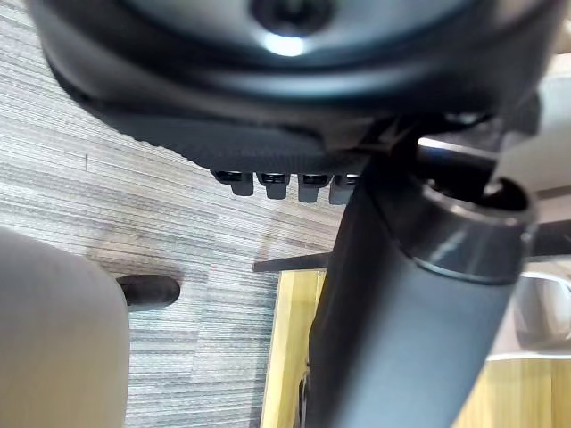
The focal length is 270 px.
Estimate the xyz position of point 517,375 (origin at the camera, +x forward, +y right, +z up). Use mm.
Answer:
(254, 213, -143)

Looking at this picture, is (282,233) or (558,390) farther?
(282,233)

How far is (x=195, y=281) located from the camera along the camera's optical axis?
1.760 ft

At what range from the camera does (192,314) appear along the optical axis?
528 millimetres

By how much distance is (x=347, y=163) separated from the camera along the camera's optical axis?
0.197ft

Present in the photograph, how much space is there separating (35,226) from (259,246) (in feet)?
1.265

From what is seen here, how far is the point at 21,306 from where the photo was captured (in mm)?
135

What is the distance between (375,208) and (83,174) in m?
0.577

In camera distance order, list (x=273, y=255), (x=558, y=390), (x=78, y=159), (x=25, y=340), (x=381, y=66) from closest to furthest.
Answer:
(x=381, y=66)
(x=25, y=340)
(x=558, y=390)
(x=78, y=159)
(x=273, y=255)

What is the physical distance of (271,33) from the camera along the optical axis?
3.7 centimetres

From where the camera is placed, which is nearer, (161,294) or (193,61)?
(193,61)

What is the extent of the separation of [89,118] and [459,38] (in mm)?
614

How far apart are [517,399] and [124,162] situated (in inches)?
25.64

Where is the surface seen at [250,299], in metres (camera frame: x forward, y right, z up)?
(0.586, -0.104, -0.157)

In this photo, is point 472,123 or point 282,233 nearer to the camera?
point 472,123

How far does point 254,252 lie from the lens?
60.1 cm

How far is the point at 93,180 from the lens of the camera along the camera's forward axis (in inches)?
18.49

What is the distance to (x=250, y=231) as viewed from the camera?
1.969 feet

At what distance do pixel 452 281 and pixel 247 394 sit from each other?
0.643 metres

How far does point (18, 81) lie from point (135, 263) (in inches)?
14.09

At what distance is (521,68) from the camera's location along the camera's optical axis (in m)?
0.038

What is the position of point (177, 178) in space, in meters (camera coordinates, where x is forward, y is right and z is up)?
(0.535, -0.242, 0.099)

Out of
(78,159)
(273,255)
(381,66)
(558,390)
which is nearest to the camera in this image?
(381,66)
